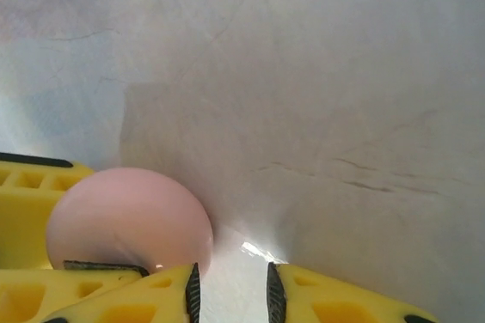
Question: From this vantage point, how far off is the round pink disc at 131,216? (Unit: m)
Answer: Around 0.089 m.

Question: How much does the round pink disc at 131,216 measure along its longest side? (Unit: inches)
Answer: I'd guess 1.8 in.

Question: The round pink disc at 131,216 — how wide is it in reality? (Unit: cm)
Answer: About 2.6 cm.

